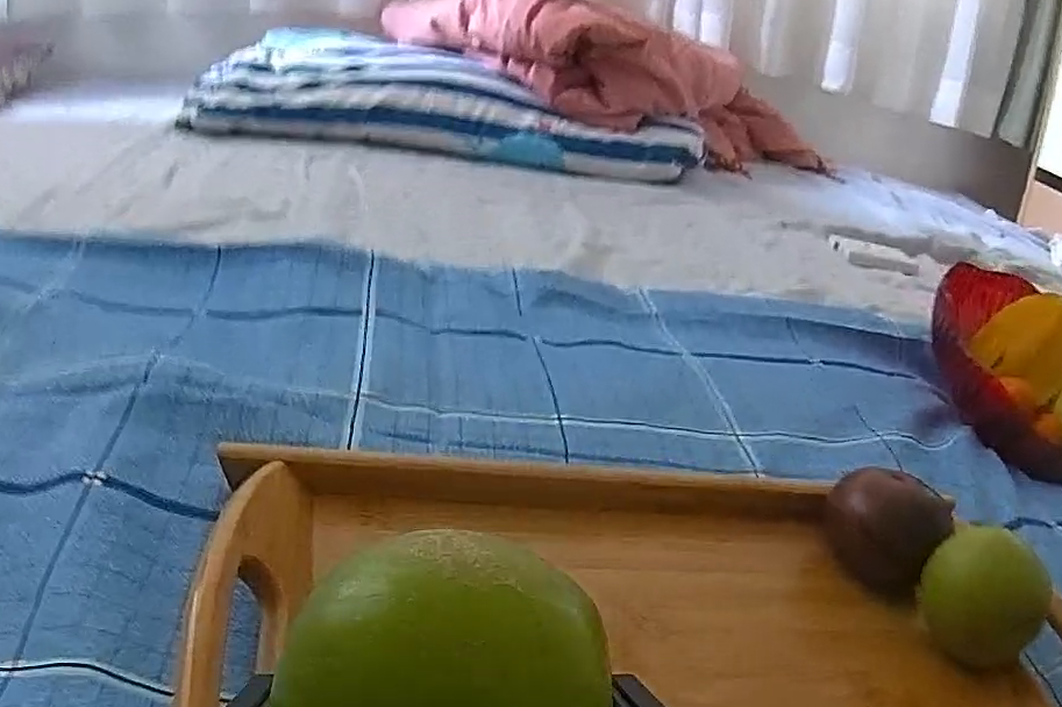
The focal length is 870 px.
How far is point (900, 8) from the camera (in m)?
1.45
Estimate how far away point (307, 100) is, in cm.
104.4
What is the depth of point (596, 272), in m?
0.73
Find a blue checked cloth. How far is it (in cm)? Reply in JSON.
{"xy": [48, 400], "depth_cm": 41.4}
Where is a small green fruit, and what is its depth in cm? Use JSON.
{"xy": [984, 594], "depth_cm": 30.7}
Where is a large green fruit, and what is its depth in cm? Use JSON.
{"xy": [440, 693], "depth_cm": 11.8}
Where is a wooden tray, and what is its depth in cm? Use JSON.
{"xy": [699, 586], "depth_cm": 35.7}
